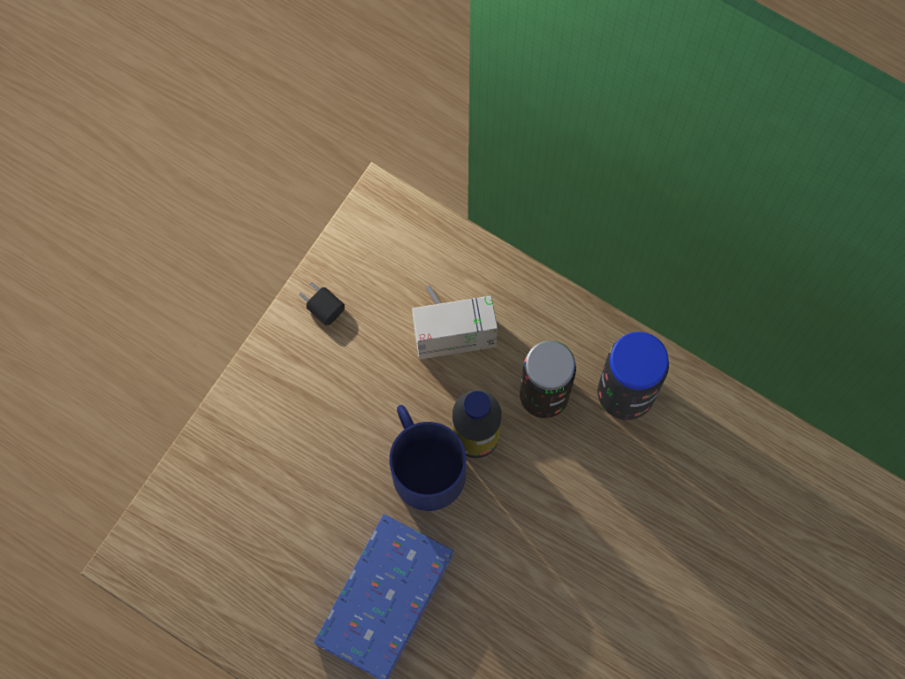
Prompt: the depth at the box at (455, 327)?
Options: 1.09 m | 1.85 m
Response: 1.85 m

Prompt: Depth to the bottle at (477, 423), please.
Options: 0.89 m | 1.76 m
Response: 1.76 m

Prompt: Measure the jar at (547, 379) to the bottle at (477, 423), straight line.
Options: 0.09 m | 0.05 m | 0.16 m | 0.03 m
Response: 0.09 m

